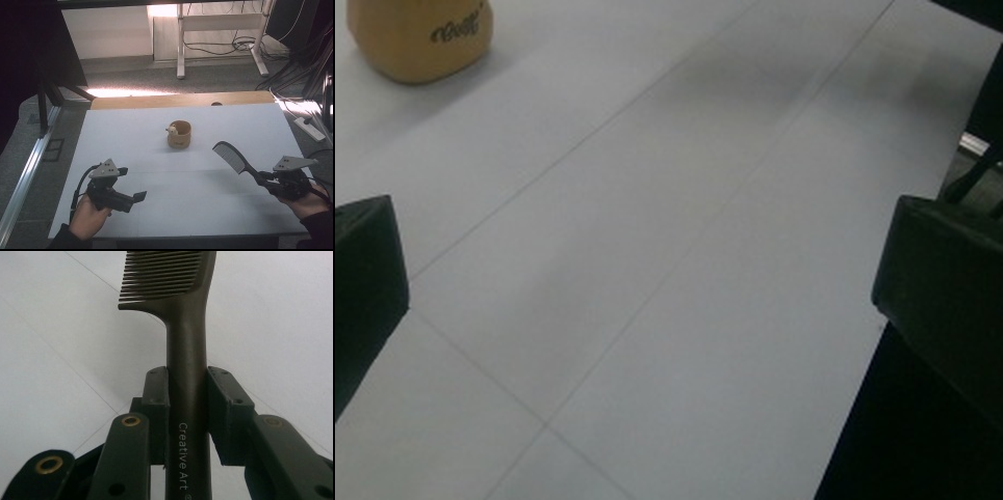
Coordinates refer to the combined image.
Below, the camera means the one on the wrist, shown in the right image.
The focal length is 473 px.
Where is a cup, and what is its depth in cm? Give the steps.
Pixel: (420, 33)
Endpoints: (355, 39), (490, 39)
Apparent size = 490 - 355 = 135 px
Real size ≈ 7.7 cm
Depth = focal length * real size / apparent size = 473 * 7.7 / 135 = 27.0 cm
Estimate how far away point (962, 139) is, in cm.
38.8
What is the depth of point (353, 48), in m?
0.30
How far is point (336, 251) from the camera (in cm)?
6.7
